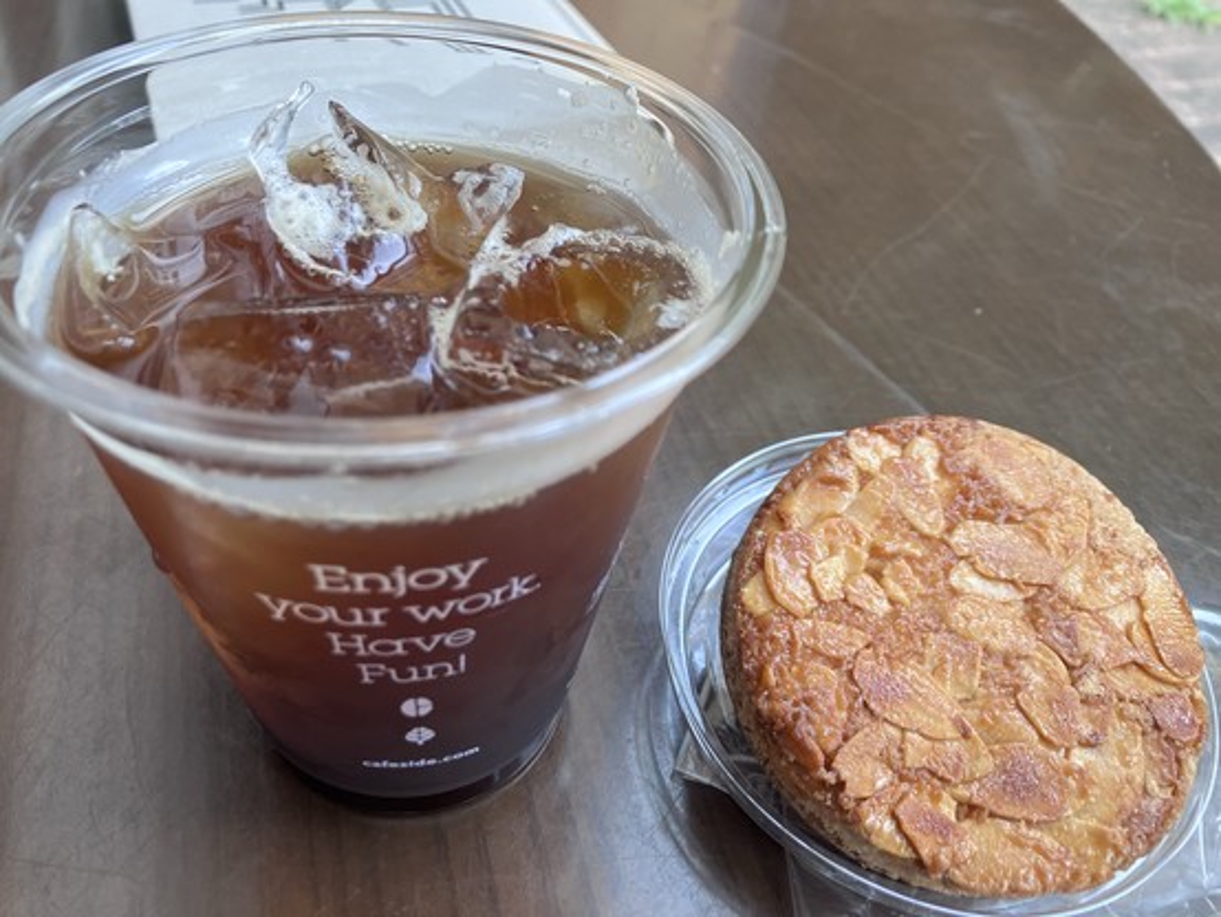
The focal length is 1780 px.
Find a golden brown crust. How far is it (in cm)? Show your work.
Position in the image: (964, 660)
Edges: (783, 483), (1153, 840)
Span in pixels = √((1153 - 783)² + (840 - 483)²) = 514 px
True span ≈ 7.4 cm
Distance from the camera = focal length × true span / span in pixels = 1780 × 7.4 / 514 = 25.6 cm
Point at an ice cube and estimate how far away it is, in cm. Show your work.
Position in the image: (300, 355)
Edges: (150, 367), (428, 358)
Span in pixels = √((428 - 150)² + (367 - 358)²) = 278 px
True span ≈ 3.2 cm
Distance from the camera = focal length × true span / span in pixels = 1780 × 3.2 / 278 = 20.5 cm
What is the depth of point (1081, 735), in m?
0.25
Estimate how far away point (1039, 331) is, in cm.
33.2
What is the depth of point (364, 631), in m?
0.20
